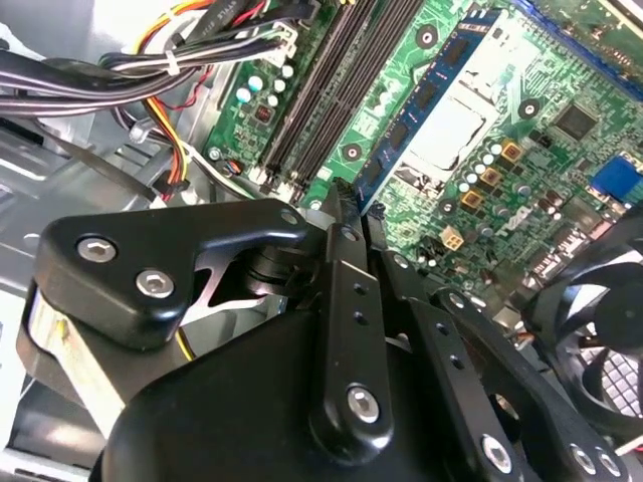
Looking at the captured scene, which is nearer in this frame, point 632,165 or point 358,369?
point 358,369

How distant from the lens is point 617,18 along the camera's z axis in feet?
0.476

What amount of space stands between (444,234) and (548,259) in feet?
0.252

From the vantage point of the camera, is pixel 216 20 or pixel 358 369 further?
pixel 216 20

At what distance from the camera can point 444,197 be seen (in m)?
0.261

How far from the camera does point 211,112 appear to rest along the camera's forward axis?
0.242 m

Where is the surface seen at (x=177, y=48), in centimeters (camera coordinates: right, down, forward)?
(-5.7, -7.6, 15.9)

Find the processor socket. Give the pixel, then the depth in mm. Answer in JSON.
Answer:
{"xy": [452, 134], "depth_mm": 233}

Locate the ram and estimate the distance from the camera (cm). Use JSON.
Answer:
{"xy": [431, 98], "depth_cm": 14.4}

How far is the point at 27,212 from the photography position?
148 millimetres

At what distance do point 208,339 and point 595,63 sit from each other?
0.947 feet

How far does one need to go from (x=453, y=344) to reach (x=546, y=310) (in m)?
0.177

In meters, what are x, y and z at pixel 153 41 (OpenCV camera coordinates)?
(-0.096, -0.114, 0.228)

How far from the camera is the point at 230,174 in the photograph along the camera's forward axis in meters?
0.252

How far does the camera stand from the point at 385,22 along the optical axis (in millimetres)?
205

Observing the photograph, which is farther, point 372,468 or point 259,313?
point 259,313

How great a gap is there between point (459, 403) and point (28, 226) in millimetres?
153

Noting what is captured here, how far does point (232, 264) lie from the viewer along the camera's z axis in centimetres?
10.9

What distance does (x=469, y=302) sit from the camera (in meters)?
0.123
